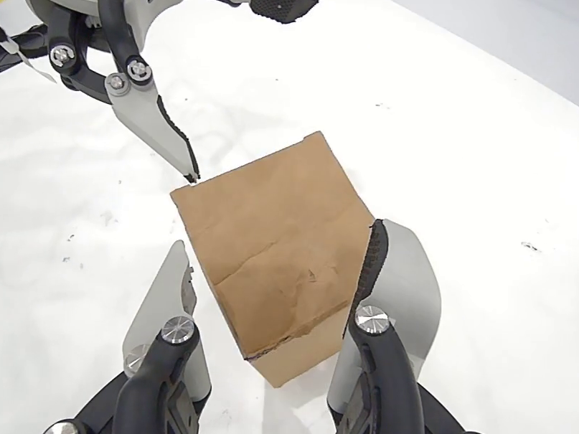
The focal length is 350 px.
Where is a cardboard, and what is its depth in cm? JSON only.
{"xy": [277, 231], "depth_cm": 14.9}
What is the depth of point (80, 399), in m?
0.223
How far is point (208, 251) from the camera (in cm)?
14.6
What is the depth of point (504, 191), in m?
0.254
